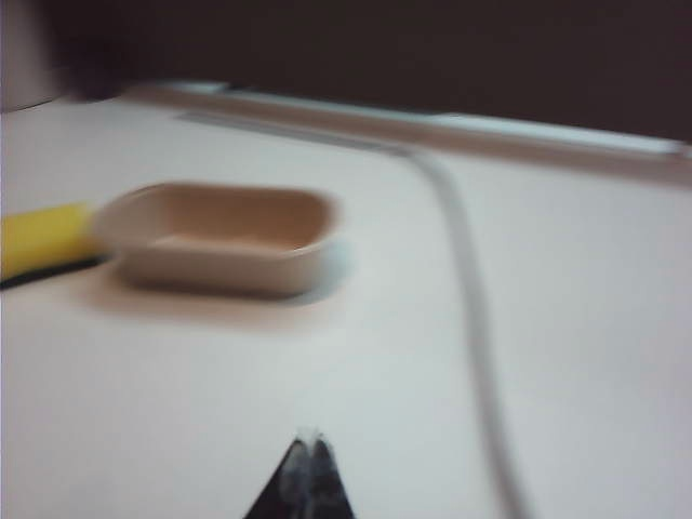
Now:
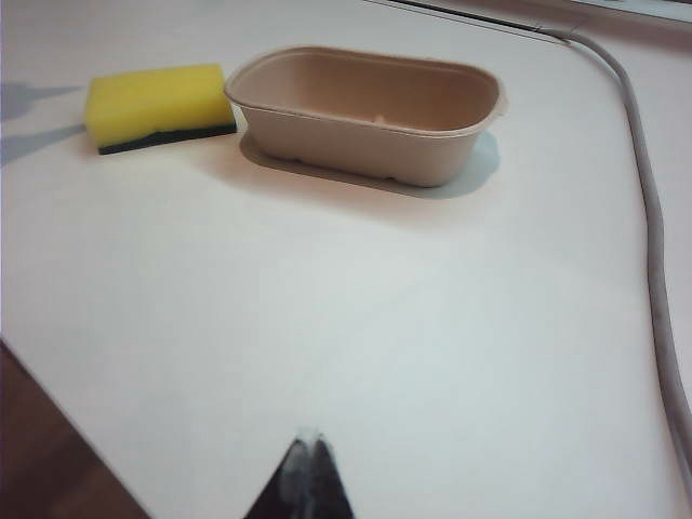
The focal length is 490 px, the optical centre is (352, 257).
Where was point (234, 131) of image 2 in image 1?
[102, 262]
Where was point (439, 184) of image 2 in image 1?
[299, 292]
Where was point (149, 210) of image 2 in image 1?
[18, 352]
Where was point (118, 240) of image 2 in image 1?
out of view
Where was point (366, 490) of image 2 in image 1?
out of view
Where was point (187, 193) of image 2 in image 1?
[57, 329]
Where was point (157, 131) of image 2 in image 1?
[27, 271]
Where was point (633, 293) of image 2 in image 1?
[457, 367]
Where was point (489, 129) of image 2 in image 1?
[336, 240]
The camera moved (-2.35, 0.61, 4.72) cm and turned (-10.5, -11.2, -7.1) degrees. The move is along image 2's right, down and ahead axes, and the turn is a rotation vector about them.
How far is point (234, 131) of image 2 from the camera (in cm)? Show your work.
In image 1: (102, 262)
Lens distortion: small
With the camera's turn undone = (102, 262) rotated by (10.5, 11.2, 7.1) degrees = (216, 151)
Shift in y = 151 - 131 = 20 px
Pixels from centre = 151 - 257 = -106 px
Depth = (focal length · move down - pixels from centre · move ahead) / shift = (490 · 0.61 - (-106) · 4.72) / 20 = (298.9 - (-500.32)) / 20 = 799.22 / 20 = 40.0 cm
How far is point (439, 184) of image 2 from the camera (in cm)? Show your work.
In image 1: (299, 292)
Lens distortion: small
With the camera's turn undone = (299, 292) rotated by (10.5, 11.2, 7.1) degrees = (397, 201)
Shift in x = 397 - 439 = -42 px
Pixels from centre = 397 - 352 = 45 px
Depth = (focal length · move right - pixels from centre · move ahead) / shift = (490 · (-2.35) - 45 · 4.72) / (-42) = (-1151.5 - 212.4) / (-42) = -1363.9 / (-42) = 32.5 cm
